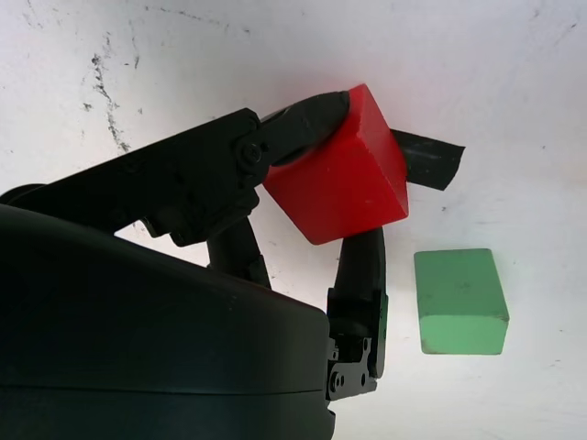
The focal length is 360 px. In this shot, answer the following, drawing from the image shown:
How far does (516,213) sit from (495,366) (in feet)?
0.54

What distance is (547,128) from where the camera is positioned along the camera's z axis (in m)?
0.17

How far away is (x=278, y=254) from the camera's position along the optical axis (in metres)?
0.24

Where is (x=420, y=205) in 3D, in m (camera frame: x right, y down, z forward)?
(0.069, -0.009, 0.208)

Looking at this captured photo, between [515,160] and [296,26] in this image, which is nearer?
[296,26]

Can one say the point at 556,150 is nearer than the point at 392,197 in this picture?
No

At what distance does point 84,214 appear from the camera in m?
0.07

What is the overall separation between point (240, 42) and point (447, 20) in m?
0.09

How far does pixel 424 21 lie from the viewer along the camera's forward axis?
0.15m

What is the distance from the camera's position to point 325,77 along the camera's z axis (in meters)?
0.16

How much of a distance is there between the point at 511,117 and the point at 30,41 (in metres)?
0.23

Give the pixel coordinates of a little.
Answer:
[343, 170]

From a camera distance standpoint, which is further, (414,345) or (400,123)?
(414,345)

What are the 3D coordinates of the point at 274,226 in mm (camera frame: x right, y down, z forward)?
(-17, 4, 229)

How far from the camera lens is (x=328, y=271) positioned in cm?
25.2

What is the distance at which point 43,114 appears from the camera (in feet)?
0.65

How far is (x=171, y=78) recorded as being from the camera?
171 millimetres

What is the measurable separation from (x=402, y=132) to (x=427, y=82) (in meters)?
0.03
